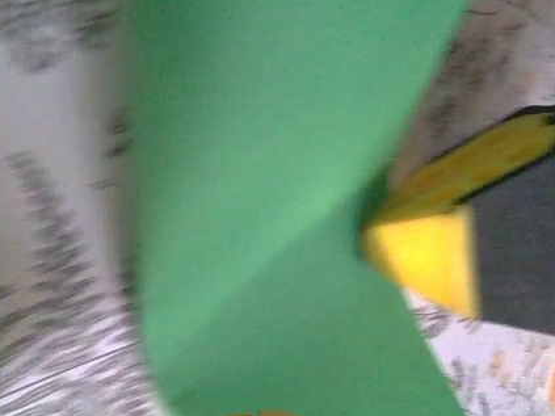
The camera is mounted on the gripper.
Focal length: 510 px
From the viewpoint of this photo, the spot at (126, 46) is 10.8 cm away.
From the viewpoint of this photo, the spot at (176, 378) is 12.9 cm away.
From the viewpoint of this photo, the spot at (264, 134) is 13.5 cm away.
